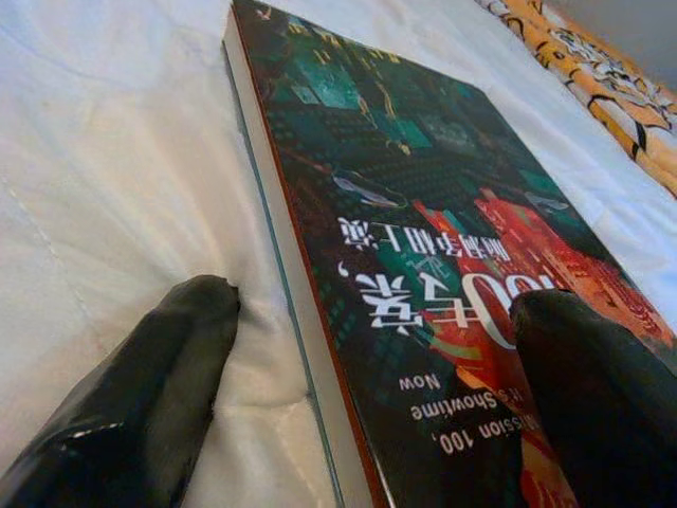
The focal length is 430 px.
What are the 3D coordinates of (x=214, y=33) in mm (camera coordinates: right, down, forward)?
(-58, -99, 189)

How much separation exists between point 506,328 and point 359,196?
0.175 feet

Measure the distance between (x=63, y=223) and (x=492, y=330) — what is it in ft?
0.35

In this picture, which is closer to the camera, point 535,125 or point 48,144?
point 48,144

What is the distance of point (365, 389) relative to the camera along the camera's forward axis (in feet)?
0.27

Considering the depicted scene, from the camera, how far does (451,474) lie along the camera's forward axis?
7.7 cm

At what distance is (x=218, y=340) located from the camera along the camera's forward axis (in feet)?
0.28

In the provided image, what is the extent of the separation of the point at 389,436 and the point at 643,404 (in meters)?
0.04

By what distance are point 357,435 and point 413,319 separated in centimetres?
3.2

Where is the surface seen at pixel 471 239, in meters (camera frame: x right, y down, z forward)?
(0.041, -0.005, 0.137)

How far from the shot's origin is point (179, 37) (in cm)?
17.3

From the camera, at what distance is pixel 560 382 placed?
8.3 centimetres

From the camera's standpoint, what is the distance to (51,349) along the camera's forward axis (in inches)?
3.22

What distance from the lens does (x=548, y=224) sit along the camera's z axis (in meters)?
0.17

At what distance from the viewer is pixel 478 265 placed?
0.425 ft

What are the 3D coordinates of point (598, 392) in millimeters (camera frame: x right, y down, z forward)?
(42, 22, 70)

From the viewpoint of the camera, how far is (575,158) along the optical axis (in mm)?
354

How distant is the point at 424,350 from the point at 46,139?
0.355 ft

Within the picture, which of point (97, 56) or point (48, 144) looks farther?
point (97, 56)

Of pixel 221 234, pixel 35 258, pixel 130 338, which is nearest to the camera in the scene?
pixel 130 338

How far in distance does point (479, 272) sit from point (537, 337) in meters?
0.04

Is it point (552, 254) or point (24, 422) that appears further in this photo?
point (552, 254)

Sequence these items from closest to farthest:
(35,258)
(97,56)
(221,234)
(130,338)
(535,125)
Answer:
(130,338) < (35,258) < (221,234) < (97,56) < (535,125)
